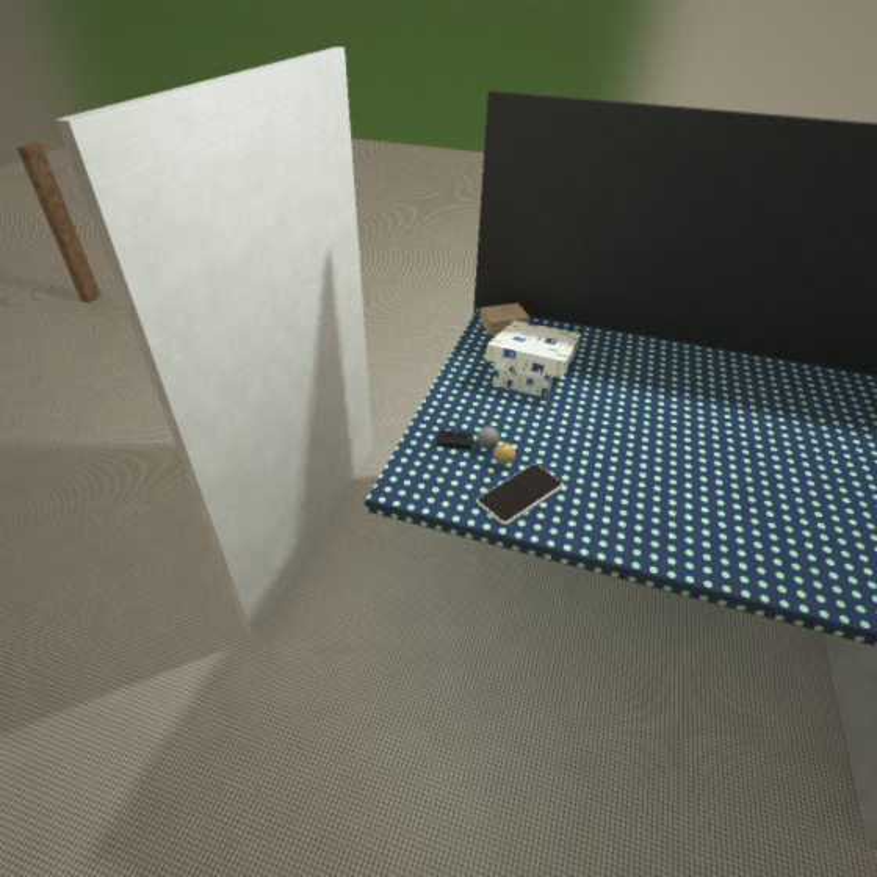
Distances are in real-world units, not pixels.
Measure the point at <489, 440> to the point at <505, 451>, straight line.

4 centimeters

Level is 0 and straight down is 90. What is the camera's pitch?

41 deg

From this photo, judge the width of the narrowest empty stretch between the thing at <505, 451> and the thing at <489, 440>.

1 centimeter

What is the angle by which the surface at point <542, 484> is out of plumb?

90 deg

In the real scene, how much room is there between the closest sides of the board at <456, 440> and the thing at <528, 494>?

10 centimeters

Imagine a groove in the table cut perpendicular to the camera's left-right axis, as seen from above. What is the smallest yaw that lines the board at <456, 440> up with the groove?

84 deg

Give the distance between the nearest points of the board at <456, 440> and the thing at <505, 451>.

5 centimeters

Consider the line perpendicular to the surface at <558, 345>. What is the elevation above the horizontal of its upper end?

76 deg

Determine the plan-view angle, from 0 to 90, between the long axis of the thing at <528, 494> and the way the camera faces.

49 deg

